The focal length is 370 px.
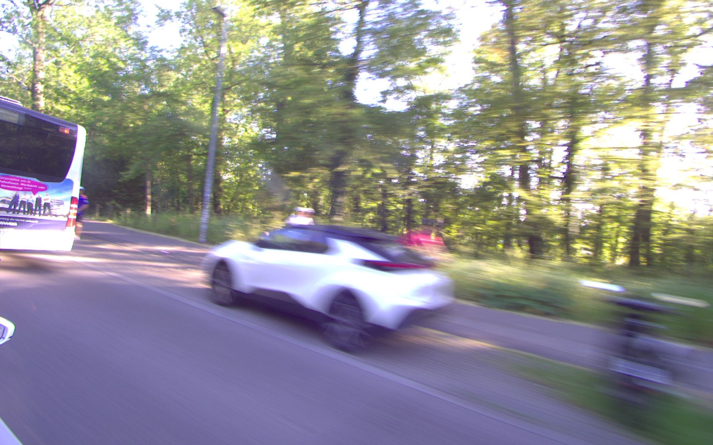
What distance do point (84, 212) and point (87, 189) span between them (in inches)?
16.1

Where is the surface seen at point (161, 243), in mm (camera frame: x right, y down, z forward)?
(-7441, 382, 13895)

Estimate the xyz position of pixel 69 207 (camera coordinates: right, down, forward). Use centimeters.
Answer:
(-526, -44, 668)

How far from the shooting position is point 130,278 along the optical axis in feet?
25.1

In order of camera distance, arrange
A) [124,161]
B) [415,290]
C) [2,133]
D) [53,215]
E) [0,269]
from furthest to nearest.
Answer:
[124,161], [0,269], [53,215], [2,133], [415,290]

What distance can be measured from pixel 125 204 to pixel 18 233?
19221mm

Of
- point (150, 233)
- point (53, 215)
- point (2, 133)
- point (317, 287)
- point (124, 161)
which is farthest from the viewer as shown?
point (124, 161)

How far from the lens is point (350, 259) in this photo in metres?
4.88

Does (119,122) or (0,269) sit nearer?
(0,269)

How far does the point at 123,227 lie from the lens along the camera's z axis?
1811cm

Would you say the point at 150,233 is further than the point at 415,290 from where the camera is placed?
Yes

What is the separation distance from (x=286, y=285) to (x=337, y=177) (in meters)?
7.92

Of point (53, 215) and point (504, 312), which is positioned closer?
point (53, 215)

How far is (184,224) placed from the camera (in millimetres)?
15378

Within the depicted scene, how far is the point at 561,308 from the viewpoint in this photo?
794 centimetres

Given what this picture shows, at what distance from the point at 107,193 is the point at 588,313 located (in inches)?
964

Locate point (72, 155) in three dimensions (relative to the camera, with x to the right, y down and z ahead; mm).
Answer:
(-5109, -1320, 6549)

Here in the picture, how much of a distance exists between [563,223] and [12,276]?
17.3 meters

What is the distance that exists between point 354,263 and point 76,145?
18.6 ft

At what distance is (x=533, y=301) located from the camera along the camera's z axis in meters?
8.13

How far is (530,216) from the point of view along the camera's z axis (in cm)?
1598

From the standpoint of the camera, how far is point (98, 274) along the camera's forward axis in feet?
24.9

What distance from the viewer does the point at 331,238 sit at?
17.5ft
